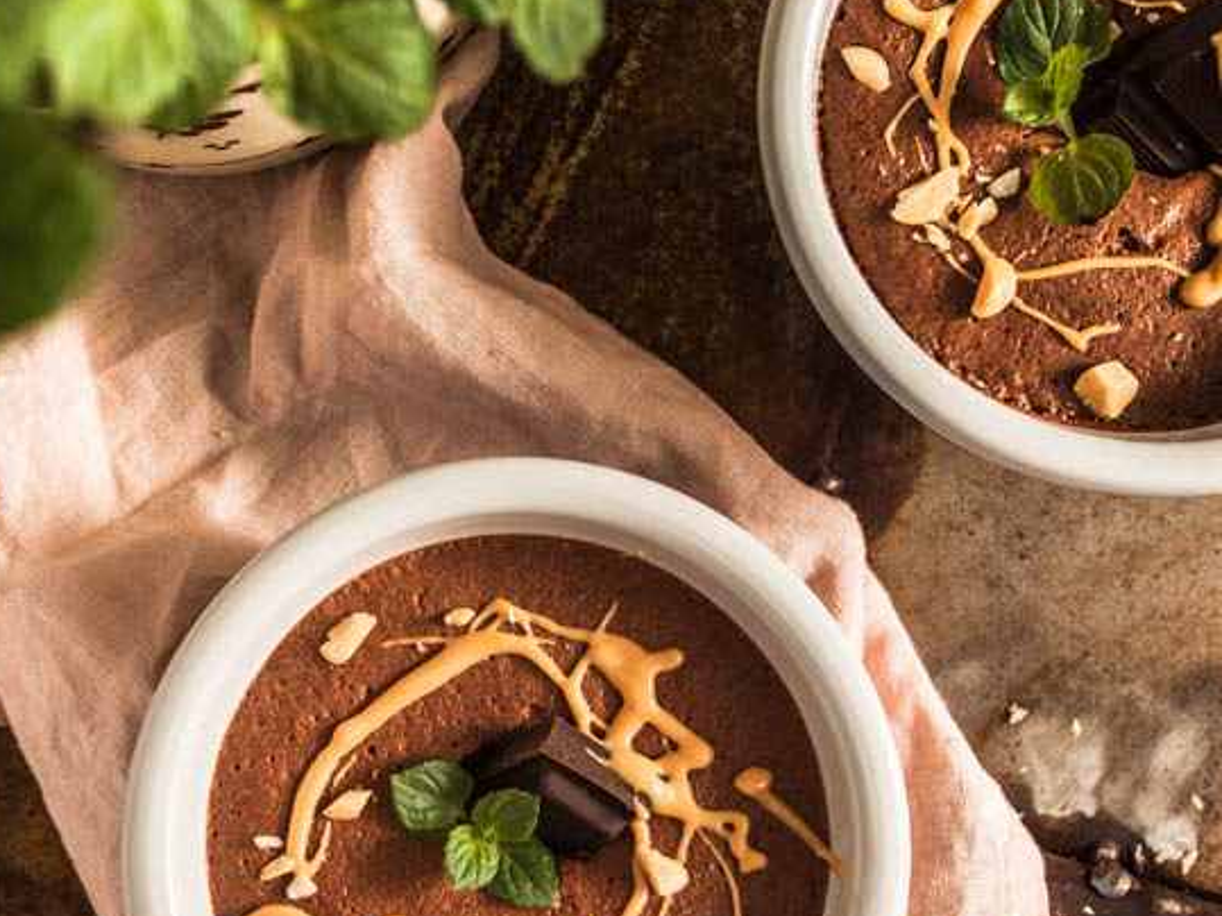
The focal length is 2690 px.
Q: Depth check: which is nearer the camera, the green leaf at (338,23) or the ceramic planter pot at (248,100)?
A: The green leaf, by the look of it.
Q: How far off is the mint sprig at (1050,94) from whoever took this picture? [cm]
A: I'd say 34.1 centimetres.
